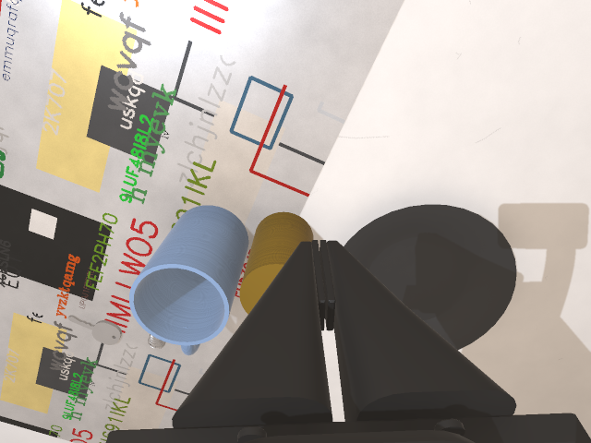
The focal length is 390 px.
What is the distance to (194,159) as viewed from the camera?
1.030 ft

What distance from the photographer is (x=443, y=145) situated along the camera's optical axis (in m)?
0.30

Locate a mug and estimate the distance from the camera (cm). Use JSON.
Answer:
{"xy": [185, 293], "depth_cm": 31.7}

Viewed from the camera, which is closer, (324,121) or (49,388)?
(324,121)

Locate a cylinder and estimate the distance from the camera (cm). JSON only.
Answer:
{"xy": [271, 253], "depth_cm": 26.8}

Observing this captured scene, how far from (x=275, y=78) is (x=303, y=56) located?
25mm

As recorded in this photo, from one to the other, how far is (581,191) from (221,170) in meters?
0.29

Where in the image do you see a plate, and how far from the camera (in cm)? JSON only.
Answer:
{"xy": [441, 267], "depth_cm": 34.6}

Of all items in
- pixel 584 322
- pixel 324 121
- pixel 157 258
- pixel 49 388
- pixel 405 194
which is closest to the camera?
pixel 157 258

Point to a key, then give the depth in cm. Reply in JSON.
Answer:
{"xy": [101, 330], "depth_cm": 38.8}

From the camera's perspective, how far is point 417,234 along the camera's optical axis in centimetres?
33.2

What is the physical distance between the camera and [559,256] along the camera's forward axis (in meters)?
0.34

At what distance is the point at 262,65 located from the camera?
283mm

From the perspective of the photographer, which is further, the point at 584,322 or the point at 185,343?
the point at 584,322

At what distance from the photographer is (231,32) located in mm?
274

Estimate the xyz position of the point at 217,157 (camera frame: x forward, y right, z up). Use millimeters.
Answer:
(313, -63, 52)

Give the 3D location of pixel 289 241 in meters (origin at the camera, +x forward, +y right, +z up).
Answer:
(0.285, -0.004, -0.015)

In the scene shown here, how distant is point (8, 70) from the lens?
0.948 feet

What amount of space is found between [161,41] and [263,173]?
120mm

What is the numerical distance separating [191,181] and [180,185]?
1.0cm

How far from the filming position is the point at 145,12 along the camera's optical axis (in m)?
0.27
